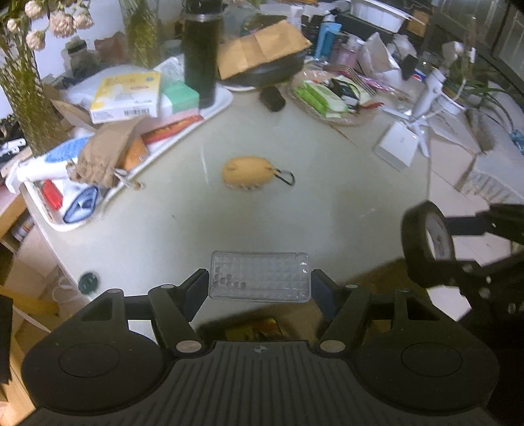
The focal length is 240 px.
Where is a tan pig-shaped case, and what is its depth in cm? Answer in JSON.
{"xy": [247, 172], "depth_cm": 30.9}
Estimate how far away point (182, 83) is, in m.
0.397
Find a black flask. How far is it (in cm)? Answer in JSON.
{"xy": [200, 55], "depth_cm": 35.4}
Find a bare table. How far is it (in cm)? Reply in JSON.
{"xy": [327, 203], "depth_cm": 35.9}
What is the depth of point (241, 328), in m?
0.215
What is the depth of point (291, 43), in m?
0.412
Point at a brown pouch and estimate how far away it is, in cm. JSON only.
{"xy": [101, 153], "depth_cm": 26.9}
